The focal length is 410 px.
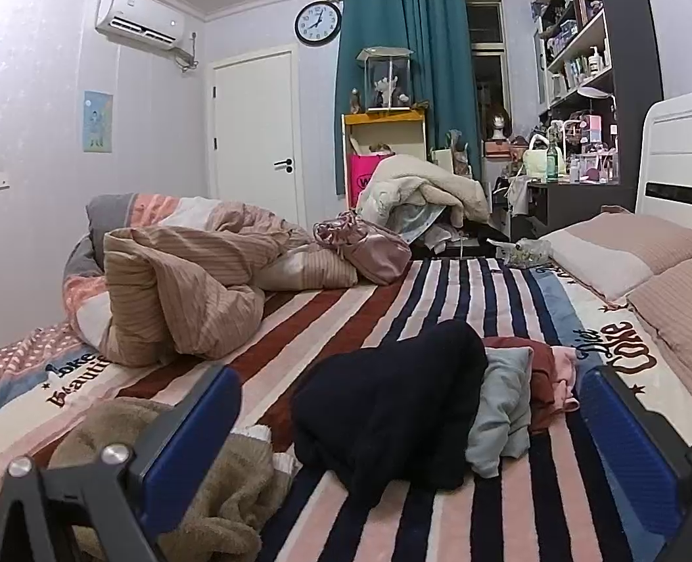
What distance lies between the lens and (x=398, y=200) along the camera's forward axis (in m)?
1.92

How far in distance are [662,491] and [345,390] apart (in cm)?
46.3

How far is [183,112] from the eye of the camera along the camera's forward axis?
3.12 m

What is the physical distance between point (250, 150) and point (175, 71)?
1023mm

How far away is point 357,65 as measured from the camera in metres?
2.85

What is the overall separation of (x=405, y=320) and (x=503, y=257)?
0.66 meters

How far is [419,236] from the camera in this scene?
201.4 centimetres

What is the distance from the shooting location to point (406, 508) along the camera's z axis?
38.1cm

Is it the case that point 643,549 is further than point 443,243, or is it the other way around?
point 443,243

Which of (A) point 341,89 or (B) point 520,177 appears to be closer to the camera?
(B) point 520,177

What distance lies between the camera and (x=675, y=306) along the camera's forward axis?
59.3 cm

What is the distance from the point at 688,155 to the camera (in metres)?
0.91

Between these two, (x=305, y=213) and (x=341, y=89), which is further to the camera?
(x=305, y=213)

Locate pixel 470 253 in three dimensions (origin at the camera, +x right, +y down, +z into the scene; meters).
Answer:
(0.626, -0.136, 1.960)

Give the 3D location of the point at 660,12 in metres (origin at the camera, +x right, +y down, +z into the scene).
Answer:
(1.271, -1.124, 1.011)

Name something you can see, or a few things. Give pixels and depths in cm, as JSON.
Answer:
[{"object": "striped plush blanket", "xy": [479, 561], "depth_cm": 29.3}, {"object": "dark navy crumpled garment", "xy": [393, 417], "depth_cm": 42.1}]

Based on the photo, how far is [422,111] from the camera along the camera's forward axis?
2.75 meters

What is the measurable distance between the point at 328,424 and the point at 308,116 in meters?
3.12
